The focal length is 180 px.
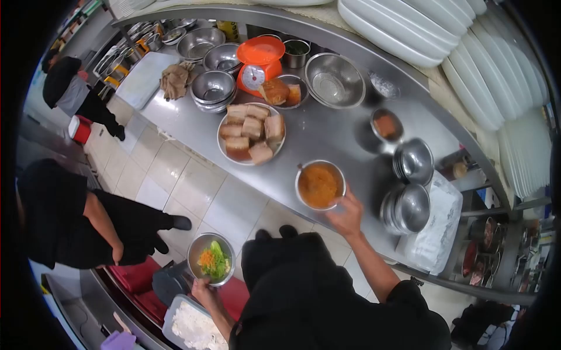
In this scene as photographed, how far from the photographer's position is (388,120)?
23.40 inches

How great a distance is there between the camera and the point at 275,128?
0.52 meters

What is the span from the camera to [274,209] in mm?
1240

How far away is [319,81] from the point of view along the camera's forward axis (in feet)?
1.99

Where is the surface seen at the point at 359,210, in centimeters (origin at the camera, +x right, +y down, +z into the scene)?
(16.1, 8.6, 39.1)

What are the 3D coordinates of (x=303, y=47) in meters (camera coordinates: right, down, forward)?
(0.055, -0.554, 0.643)

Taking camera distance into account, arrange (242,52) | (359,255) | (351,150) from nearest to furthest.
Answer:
(359,255)
(242,52)
(351,150)

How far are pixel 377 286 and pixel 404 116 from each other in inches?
27.10

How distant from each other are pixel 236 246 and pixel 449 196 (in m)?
1.40

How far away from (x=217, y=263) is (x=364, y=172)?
561mm

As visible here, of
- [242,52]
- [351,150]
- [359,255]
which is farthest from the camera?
[351,150]

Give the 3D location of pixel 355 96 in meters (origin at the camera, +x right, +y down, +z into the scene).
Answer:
(0.251, -0.303, 0.618)

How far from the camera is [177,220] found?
121.4 centimetres

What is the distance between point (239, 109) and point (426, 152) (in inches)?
25.37

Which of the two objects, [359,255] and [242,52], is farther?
[242,52]

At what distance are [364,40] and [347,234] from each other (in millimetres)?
406

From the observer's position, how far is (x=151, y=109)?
0.61m

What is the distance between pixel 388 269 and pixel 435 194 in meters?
0.47

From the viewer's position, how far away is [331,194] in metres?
0.46

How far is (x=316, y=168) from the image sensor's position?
1.624ft

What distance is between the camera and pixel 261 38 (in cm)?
51.8

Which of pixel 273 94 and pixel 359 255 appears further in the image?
pixel 273 94
